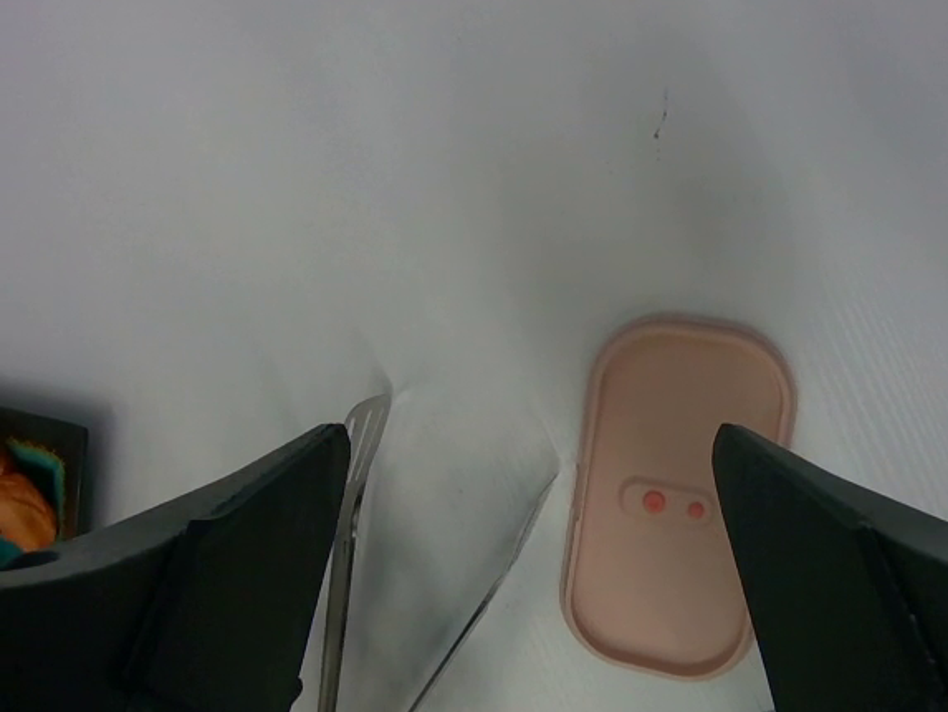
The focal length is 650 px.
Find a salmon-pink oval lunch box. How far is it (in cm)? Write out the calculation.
Pixel: (652, 590)
Opposite edges: (641, 667), (705, 324)
Size in pixels = sqrt((705 - 641)^2 + (667 - 324)^2) = 349 px
Physical size: about 18.6 cm
Distance from the camera = focal length * physical size / size in pixels = 650 * 18.6 / 349 = 34.6 cm
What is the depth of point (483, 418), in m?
0.355
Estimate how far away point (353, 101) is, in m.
0.356
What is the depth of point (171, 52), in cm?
37.9
